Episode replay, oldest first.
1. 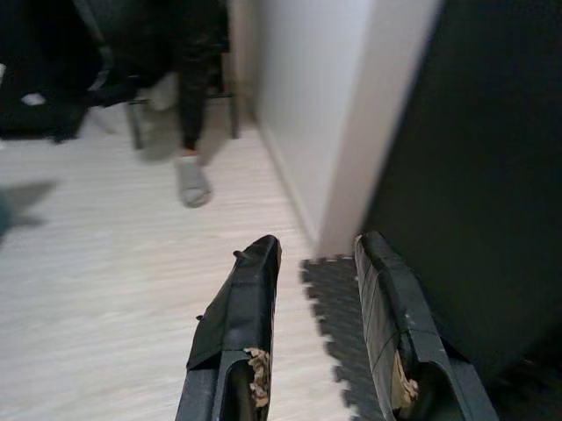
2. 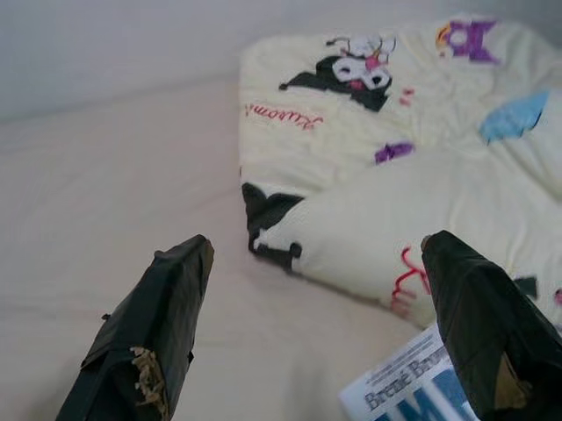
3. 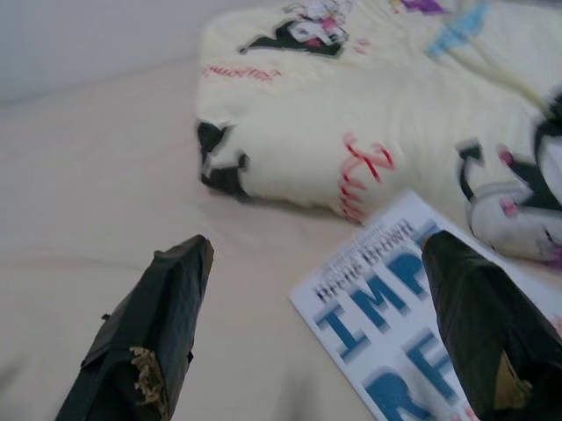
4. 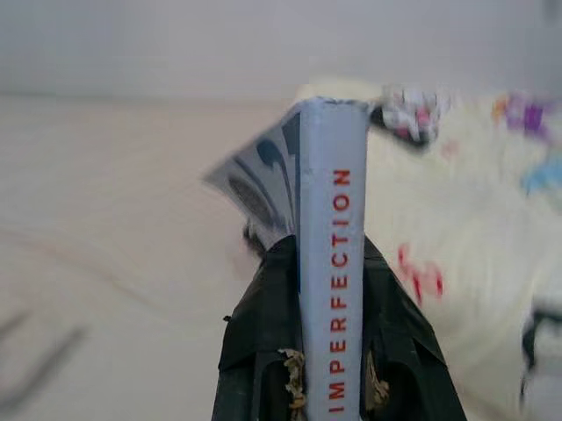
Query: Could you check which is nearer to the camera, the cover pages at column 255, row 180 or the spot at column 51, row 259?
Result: the cover pages at column 255, row 180
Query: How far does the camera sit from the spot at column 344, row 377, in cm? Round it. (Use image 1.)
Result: 81 centimetres
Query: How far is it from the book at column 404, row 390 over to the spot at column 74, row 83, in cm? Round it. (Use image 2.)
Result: 92 centimetres
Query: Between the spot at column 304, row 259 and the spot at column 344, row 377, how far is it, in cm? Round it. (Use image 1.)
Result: 35 centimetres
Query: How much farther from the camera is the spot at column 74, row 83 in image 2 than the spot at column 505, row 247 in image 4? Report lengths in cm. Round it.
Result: 58 centimetres
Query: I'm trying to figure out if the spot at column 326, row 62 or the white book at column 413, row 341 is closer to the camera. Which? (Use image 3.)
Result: the white book at column 413, row 341
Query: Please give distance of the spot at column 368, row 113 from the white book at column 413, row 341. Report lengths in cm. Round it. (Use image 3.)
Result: 20 centimetres
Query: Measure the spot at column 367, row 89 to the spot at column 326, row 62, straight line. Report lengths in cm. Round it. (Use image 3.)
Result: 24 centimetres
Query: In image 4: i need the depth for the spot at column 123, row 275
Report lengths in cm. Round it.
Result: 39 centimetres
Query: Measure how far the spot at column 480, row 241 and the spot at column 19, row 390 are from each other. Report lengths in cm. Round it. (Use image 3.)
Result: 39 centimetres
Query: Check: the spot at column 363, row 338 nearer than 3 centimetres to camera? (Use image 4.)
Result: no
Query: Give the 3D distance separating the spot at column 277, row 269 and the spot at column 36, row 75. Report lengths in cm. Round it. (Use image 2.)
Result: 79 centimetres
